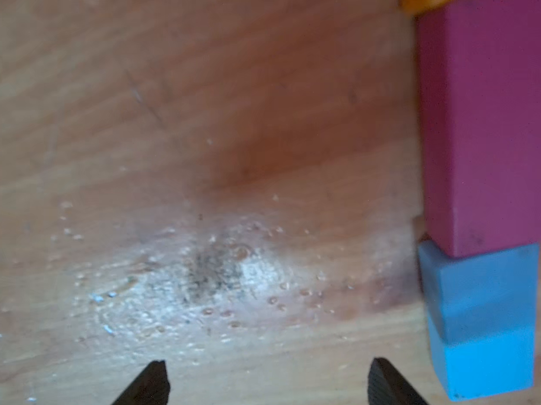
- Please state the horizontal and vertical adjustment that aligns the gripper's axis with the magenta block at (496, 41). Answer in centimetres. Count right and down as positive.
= (5.1, -9.1)
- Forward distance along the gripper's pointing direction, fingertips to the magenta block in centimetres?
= 1.4
